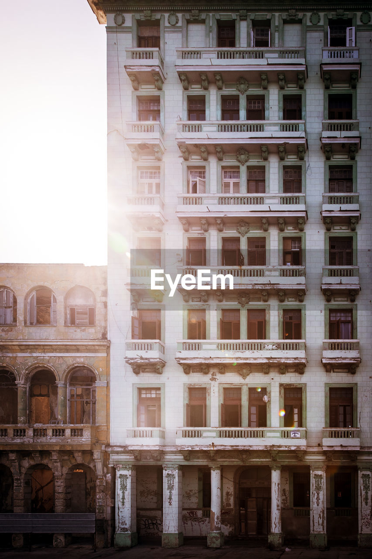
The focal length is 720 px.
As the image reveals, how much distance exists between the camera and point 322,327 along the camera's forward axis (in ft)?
145

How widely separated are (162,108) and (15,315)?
16.3m

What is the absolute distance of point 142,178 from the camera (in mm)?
46312

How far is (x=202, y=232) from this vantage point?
45594mm

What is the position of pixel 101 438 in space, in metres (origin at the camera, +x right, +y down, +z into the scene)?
(-5.15, 9.70, 44.00)

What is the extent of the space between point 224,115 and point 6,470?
26.9 m

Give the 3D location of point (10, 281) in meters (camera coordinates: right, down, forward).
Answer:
(-11.15, 0.10, 45.66)

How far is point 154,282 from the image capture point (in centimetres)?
4466

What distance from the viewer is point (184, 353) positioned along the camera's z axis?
1709 inches

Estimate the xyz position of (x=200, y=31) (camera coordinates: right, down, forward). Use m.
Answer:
(0.97, -16.14, 46.84)

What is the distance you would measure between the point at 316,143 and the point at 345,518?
23235mm

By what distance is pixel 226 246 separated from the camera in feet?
151

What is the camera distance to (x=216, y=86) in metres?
46.2

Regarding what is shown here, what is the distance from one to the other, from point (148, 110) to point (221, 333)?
49.7 feet

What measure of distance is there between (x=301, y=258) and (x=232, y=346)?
23.2 ft

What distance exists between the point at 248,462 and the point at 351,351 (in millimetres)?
9014

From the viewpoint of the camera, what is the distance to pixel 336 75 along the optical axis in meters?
45.4

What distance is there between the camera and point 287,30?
4638 centimetres
